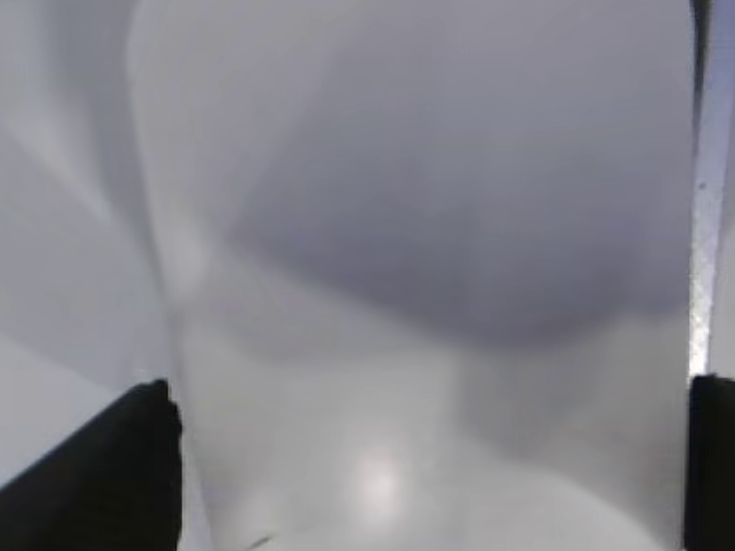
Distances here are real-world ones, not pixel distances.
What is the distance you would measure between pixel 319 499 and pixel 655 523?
1.88 inches

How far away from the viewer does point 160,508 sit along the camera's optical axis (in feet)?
0.38

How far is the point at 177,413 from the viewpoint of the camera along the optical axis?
12.1 cm

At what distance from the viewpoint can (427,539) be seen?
12.4 centimetres

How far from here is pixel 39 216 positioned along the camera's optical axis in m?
0.14

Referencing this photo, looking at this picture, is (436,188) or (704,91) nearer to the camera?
(436,188)

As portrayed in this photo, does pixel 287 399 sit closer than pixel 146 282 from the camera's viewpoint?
Yes

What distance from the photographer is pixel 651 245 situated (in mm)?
106

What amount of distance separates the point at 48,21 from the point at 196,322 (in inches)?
2.06

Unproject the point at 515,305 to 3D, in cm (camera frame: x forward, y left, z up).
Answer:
(11.0, -1.9, -0.4)

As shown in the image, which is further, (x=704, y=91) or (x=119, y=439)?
(x=704, y=91)

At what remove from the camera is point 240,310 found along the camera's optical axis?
4.43 inches

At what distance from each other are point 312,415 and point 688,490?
5.2 cm

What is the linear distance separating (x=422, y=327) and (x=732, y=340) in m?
0.07

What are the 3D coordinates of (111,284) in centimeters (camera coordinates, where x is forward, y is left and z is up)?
(14.7, 4.2, -0.1)

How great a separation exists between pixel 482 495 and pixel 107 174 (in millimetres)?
76

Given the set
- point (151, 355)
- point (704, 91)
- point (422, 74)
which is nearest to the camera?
point (422, 74)

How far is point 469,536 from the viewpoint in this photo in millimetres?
124

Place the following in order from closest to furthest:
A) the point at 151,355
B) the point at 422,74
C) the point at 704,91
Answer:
the point at 422,74, the point at 704,91, the point at 151,355

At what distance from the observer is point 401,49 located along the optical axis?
100mm

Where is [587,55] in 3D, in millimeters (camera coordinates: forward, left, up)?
(99, -26, 26)

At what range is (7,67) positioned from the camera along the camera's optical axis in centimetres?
13.3
